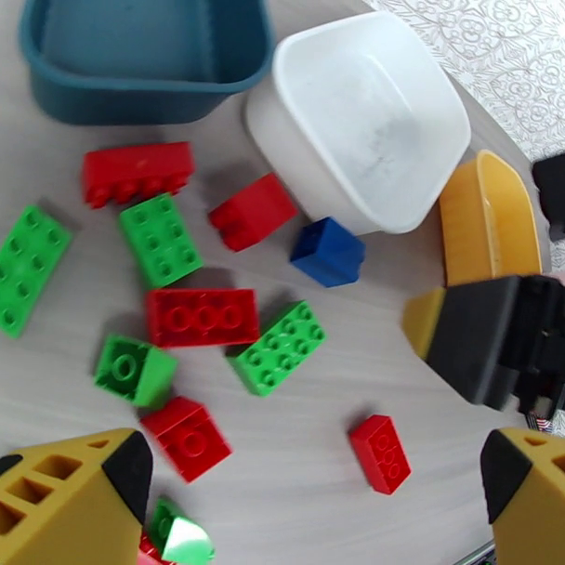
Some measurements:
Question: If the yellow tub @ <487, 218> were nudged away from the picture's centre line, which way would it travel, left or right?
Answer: right

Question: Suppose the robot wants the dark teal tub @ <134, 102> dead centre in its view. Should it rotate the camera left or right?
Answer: left

